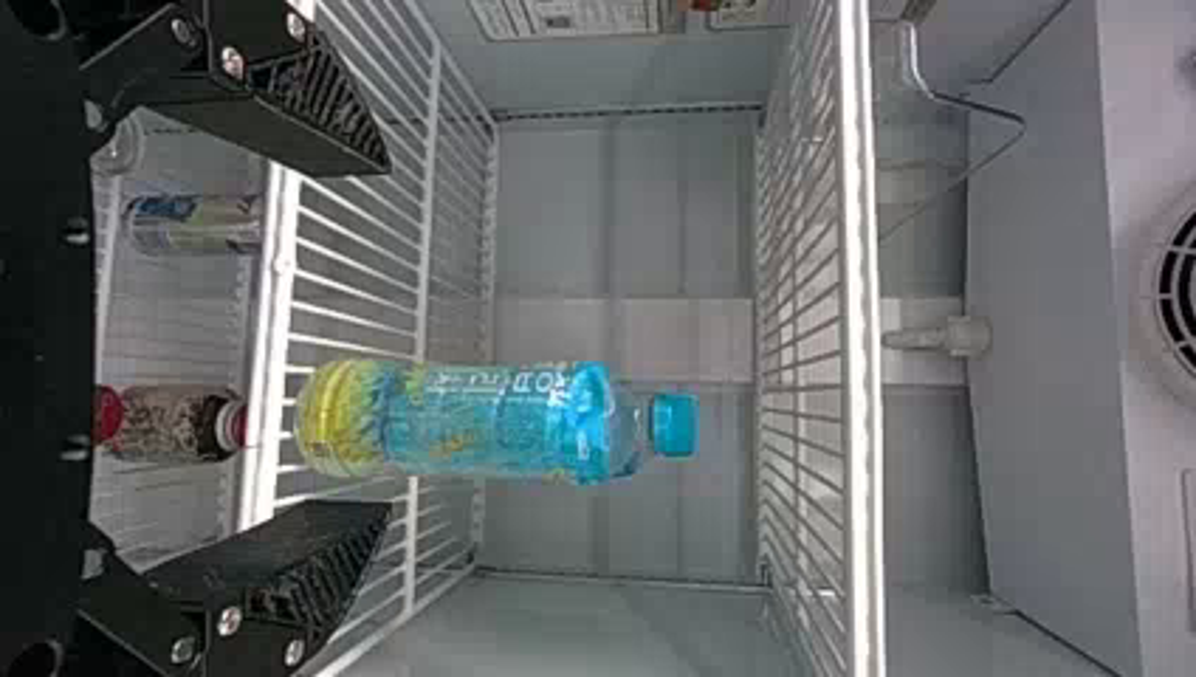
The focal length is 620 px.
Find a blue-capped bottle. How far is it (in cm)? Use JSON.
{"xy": [480, 421], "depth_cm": 30.2}
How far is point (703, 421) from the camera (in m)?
0.617
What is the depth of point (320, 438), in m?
0.312
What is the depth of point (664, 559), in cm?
60.9
